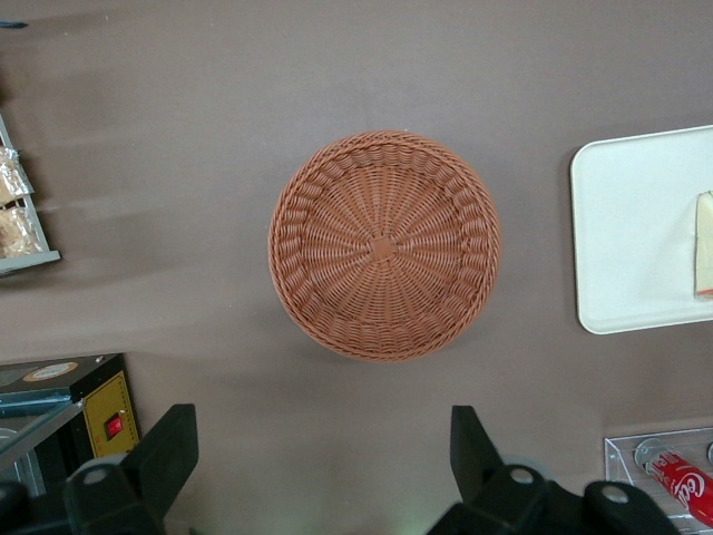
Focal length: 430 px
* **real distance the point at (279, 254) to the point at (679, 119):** 54.9 centimetres
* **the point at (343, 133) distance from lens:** 57.0 centimetres
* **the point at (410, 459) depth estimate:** 65.4 centimetres
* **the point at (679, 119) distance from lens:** 56.1 centimetres
